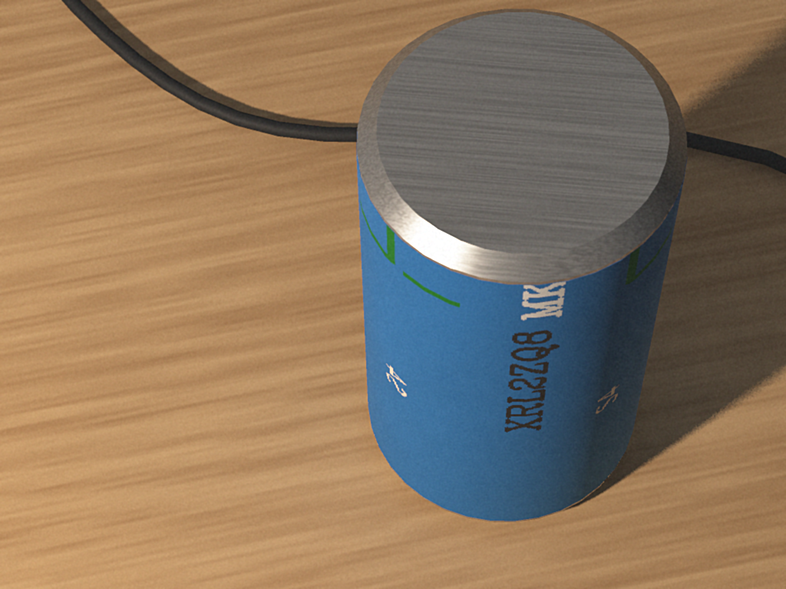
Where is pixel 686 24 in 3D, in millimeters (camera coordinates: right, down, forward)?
(81, -75, 575)

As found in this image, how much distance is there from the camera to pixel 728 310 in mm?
530

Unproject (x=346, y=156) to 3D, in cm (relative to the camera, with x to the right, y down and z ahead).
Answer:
(-1.2, -3.7, 55.4)

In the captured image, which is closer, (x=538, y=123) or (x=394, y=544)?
(x=538, y=123)

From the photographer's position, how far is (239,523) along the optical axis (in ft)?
1.645

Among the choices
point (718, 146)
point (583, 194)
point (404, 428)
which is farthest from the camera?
point (718, 146)

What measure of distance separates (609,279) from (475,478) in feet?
0.287

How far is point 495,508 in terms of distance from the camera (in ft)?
1.605

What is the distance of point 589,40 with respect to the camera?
42.1 cm

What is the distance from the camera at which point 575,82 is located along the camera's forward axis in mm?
416

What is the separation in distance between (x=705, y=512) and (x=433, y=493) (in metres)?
0.067

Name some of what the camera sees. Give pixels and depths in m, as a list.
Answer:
- can (513, 256): 0.396 m

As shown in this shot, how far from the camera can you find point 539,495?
1.591 feet

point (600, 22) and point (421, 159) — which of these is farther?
point (600, 22)

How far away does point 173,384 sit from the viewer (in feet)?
1.708

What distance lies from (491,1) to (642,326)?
167 millimetres

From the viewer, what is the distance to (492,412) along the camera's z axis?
44.7 cm

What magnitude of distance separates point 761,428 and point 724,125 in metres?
0.091
